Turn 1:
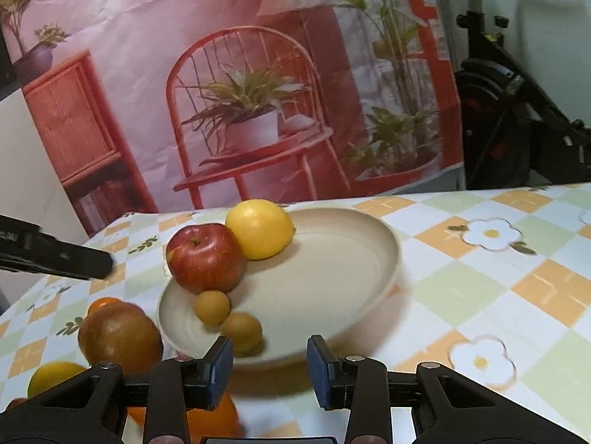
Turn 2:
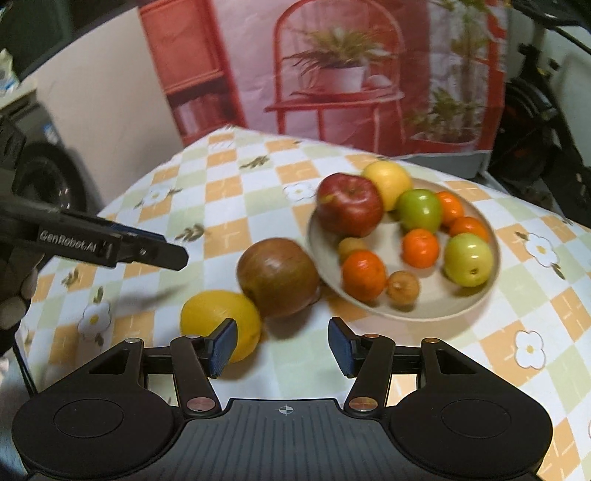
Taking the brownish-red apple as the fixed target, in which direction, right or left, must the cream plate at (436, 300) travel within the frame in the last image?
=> left
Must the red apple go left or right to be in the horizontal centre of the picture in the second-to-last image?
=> right
